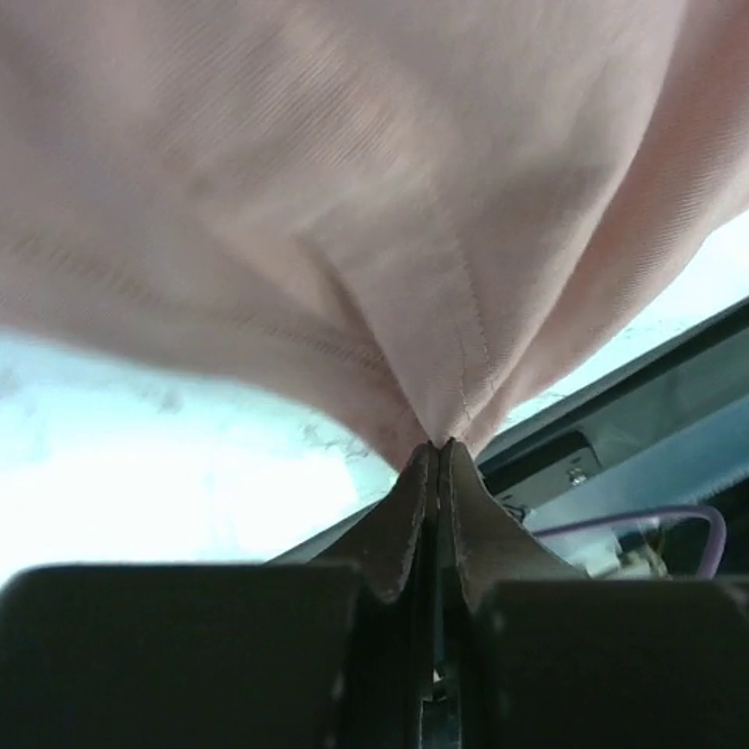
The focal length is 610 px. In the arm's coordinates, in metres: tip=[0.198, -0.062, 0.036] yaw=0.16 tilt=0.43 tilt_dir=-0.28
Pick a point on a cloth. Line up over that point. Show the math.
Cloth: pixel (383, 211)
Going straight down, the gripper lands at: (425, 423)
Offset right in the picture ≈ 0.001 m
Offset up in the picture ≈ 0.054 m
Picture right, in the arm's axes = (cos(yaw), sin(yaw)) = (cos(0.16), sin(0.16)) = (0.987, 0.159)
Picture up, in the arm's axes = (-sin(yaw), cos(yaw)) = (-0.159, 0.987)
Move = offset right · picture right + offset up · picture up = 0.001 · (0.987, 0.159) + 0.054 · (-0.159, 0.987) = (-0.008, 0.053) m
Goal = tip + move = (0.198, -0.062) + (-0.008, 0.053) = (0.190, -0.009) m
Length of the move = √((-0.008)² + 0.053²) = 0.054 m
Lined up already (within 0.02 m)? 0.054 ≥ 0.02, so no
